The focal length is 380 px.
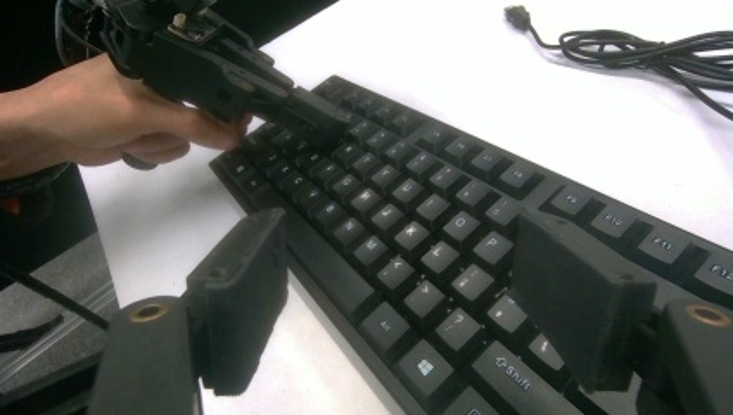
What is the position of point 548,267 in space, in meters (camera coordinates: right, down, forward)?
(0.041, 0.013, 0.085)

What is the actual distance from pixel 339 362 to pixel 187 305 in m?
0.119

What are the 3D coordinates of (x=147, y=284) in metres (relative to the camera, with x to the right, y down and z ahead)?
(-0.141, 0.050, 0.241)

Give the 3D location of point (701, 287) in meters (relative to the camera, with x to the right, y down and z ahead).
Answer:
(0.119, 0.029, 0.133)

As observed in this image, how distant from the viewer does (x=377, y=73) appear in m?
0.339

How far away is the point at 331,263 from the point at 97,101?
16.9 cm

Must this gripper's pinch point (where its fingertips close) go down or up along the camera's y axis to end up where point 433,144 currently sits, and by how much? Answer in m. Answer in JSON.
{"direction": "up", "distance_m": 0.043}

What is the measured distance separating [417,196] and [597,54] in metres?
0.174

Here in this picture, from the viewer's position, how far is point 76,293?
47.61 inches

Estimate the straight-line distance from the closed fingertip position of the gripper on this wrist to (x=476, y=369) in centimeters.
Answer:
6.5

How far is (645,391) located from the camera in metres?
0.065

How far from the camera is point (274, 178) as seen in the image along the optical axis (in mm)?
247

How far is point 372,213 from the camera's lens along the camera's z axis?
20.3 cm

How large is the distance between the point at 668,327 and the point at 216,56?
224 mm

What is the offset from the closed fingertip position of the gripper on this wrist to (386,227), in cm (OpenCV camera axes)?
(0.1, 0.3, 7.7)

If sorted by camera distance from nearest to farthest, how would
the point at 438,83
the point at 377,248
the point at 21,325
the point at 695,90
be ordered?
the point at 377,248, the point at 695,90, the point at 438,83, the point at 21,325

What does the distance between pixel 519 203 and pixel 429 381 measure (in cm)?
9.4

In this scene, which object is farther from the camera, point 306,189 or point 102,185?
point 102,185

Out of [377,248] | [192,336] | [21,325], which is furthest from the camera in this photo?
[21,325]

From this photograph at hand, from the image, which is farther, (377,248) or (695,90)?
(695,90)

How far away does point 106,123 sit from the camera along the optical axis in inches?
8.73

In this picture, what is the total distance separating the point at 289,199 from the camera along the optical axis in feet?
0.767

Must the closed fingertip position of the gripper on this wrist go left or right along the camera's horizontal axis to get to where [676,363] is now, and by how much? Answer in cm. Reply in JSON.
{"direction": "right", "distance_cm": 3.8}

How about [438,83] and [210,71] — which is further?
[438,83]

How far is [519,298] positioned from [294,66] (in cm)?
36.8

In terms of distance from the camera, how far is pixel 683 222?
6.75 inches

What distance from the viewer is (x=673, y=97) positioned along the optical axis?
224mm
